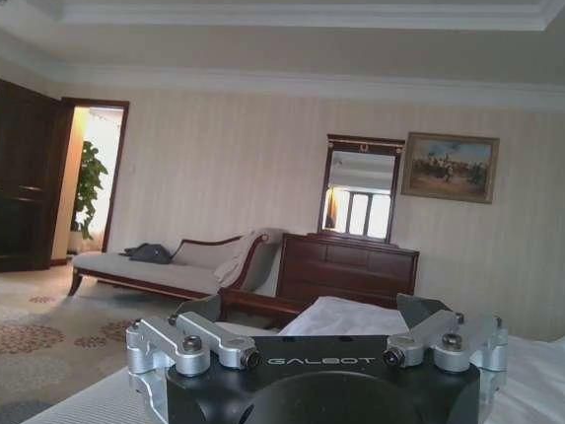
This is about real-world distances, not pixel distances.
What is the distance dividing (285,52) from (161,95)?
5.135 ft

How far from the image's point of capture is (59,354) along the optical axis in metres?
2.249

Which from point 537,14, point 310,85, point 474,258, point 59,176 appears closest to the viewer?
point 537,14

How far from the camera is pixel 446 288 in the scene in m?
3.421

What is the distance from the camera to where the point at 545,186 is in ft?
10.783

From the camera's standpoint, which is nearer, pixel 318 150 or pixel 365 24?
pixel 365 24

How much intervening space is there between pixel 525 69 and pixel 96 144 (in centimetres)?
454.0

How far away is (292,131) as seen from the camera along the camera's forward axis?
3843mm

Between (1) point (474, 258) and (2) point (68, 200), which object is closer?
(1) point (474, 258)

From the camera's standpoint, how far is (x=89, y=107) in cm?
451.3

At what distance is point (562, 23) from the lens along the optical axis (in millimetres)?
2435

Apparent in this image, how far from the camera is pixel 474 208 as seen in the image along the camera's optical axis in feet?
11.190

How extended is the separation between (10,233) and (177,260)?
184.1cm

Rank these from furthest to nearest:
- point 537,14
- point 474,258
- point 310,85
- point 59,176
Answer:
point 59,176, point 310,85, point 474,258, point 537,14

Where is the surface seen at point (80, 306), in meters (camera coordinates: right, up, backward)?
(-1.678, -0.782, -3.233)

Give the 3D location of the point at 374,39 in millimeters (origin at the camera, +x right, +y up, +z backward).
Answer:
(702, 1319, -2956)

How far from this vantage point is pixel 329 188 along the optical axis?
3.695 m

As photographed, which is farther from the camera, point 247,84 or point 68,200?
point 68,200

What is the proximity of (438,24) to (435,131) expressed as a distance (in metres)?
1.091

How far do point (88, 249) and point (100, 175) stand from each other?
0.961 metres

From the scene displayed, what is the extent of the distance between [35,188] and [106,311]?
79.28 inches

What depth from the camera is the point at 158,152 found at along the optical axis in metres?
4.155

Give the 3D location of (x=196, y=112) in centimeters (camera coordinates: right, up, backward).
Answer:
(-89.9, 104.1, -408.5)
